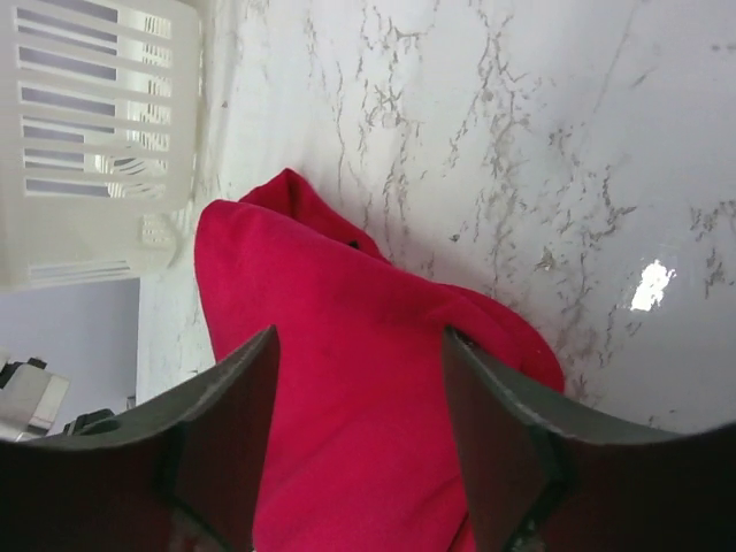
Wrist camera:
From the end effector fingertips to the red cloth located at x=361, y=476 it is 6.1cm.
